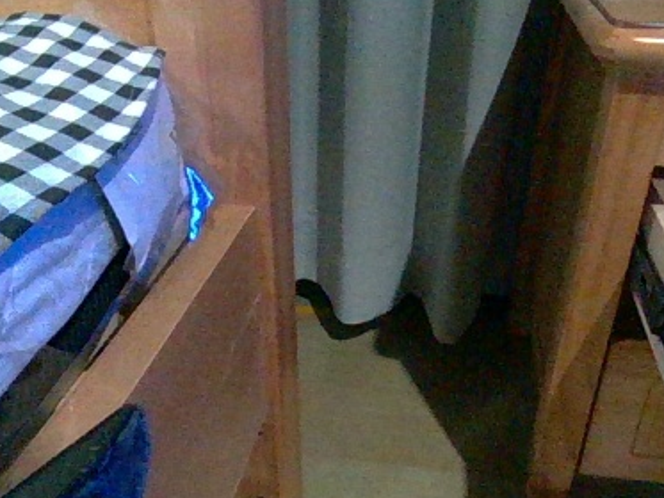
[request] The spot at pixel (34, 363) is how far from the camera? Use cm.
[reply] 25.4 cm
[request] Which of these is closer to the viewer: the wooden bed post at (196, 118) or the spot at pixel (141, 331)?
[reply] The spot at pixel (141, 331)
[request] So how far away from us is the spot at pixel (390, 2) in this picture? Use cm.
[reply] 73.8 cm
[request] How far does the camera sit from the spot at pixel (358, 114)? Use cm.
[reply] 80.7 cm
